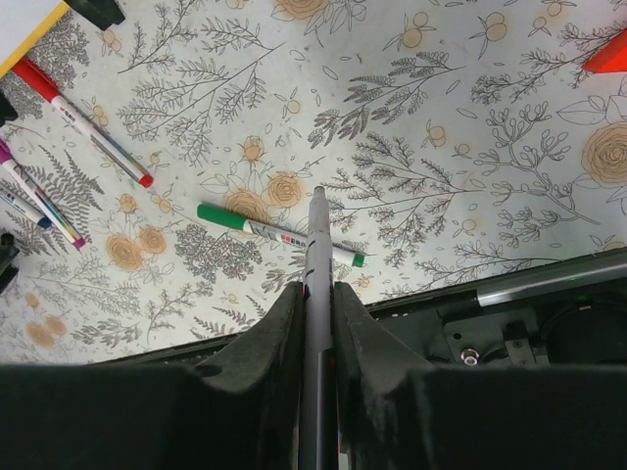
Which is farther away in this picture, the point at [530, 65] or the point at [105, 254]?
the point at [105, 254]

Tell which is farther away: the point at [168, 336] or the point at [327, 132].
the point at [168, 336]

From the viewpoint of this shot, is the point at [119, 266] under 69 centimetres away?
yes

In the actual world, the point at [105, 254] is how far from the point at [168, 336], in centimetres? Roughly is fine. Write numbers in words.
eleven centimetres

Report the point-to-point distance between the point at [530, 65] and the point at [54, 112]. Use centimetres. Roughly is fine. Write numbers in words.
thirty-seven centimetres

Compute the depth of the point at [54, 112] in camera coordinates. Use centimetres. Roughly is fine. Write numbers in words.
thirty-six centimetres

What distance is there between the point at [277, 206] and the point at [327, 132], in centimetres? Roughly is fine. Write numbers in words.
seven centimetres

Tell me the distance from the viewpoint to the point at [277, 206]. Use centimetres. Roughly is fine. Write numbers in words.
thirty-four centimetres

